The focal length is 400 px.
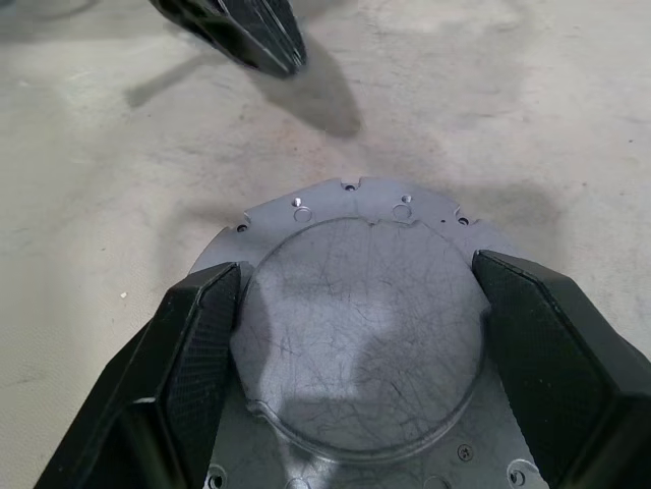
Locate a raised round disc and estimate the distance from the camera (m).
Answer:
[362,332], 0.090 m

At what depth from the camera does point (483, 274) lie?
9.8 centimetres

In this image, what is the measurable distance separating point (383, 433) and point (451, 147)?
115 mm

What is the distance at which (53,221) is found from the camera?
0.491 feet

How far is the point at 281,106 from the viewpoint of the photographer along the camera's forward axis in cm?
17.2

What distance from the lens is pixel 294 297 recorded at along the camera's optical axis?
0.315 feet

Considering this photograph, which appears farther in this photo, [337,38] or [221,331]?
[337,38]

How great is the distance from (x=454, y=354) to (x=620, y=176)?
0.369 feet

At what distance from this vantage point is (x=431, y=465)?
0.256 feet

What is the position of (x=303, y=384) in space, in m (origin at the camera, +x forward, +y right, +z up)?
(0.085, -0.004, -0.030)

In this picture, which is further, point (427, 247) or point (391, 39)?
point (391, 39)

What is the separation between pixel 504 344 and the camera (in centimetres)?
8.6

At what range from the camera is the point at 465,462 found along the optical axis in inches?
3.10

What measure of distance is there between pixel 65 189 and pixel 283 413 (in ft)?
0.433

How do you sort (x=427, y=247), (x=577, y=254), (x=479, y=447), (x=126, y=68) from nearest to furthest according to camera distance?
1. (x=479, y=447)
2. (x=427, y=247)
3. (x=577, y=254)
4. (x=126, y=68)

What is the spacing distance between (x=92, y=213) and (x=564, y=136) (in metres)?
0.185

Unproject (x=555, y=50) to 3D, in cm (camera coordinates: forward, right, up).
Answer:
(18.0, 10.7, 8.8)

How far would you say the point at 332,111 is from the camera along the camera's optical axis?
0.169 m
